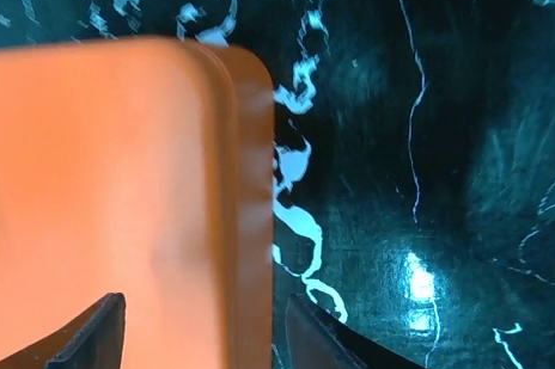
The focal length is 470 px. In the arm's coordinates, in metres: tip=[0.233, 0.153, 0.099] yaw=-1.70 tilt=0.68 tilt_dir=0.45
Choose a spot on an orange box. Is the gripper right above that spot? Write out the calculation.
Orange box: pixel (52, 177)
Where the gripper would land: (236, 274)
Error right in the image ≈ -0.071 m
Error up in the image ≈ 0.034 m
Image right, in the arm's axes = (cos(yaw), sin(yaw)) = (cos(-1.70), sin(-1.70)) = (-0.129, -0.992)
Image up, in the arm's axes = (-sin(yaw), cos(yaw)) = (0.992, -0.129)
Move = error right × image right + error up × image up = -0.071 × (-0.129, -0.992) + 0.034 × (0.992, -0.129) = (0.043, 0.066) m
New position = tip + move = (0.233, 0.153) + (0.043, 0.066) = (0.276, 0.219) m
Distance to move = √(0.043² + 0.066²) = 0.079 m
Lined up (within 0.02 m)? 0.079 ≥ 0.02, so no
